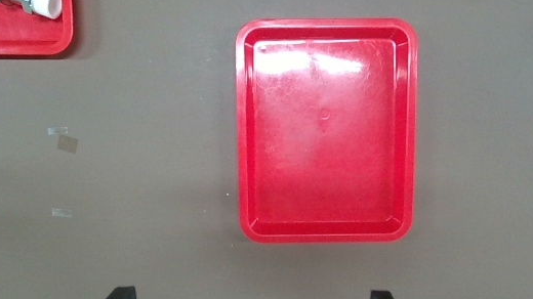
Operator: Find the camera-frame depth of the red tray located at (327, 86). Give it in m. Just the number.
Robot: 0.609
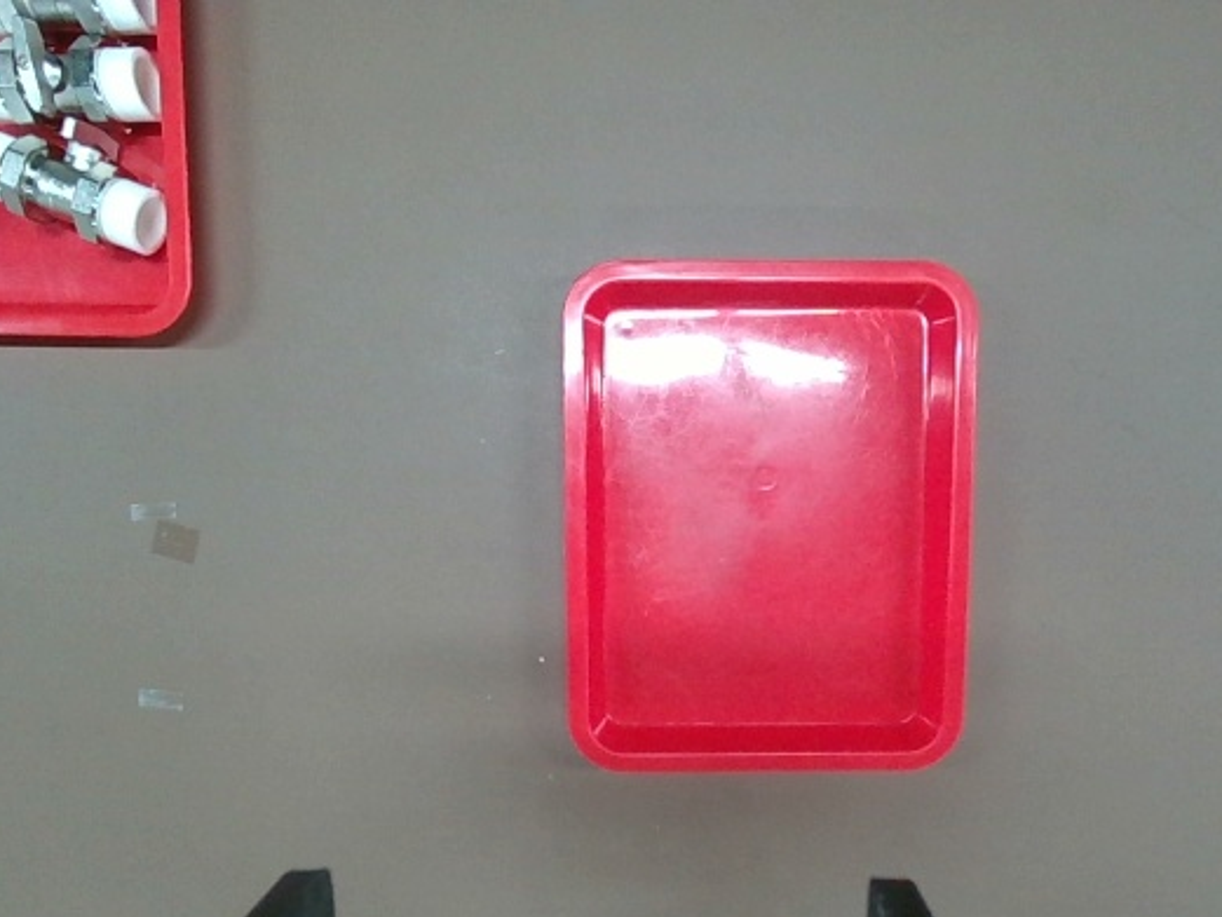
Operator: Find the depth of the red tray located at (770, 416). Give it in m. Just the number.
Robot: 0.611
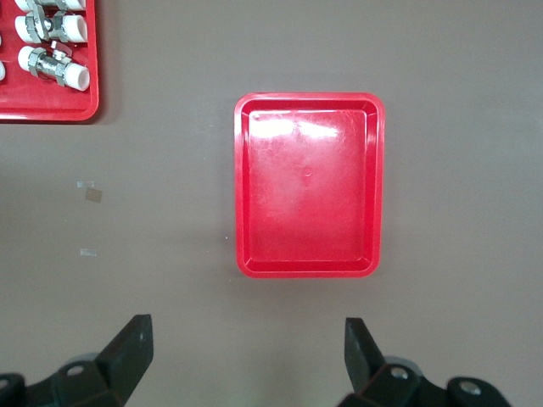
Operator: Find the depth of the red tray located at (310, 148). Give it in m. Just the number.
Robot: 0.609
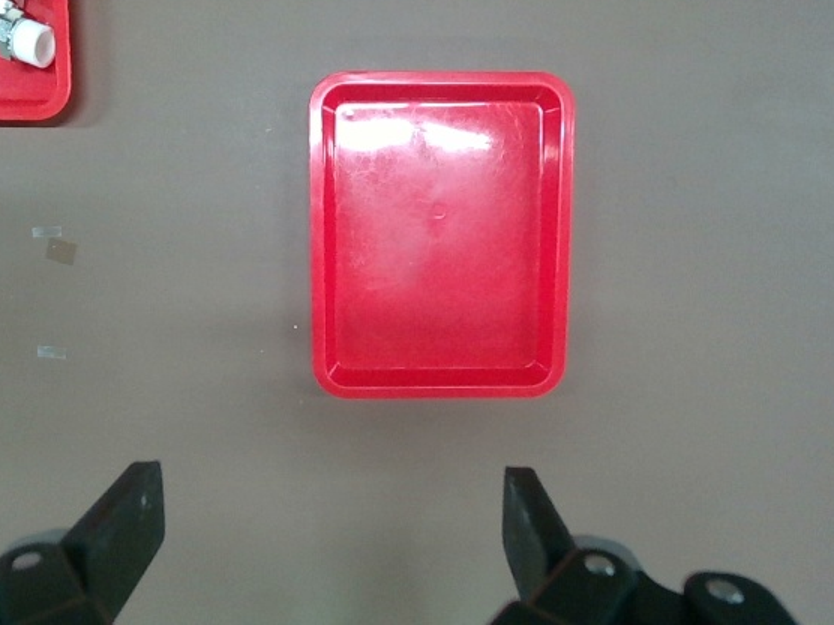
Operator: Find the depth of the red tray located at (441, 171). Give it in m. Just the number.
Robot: 0.611
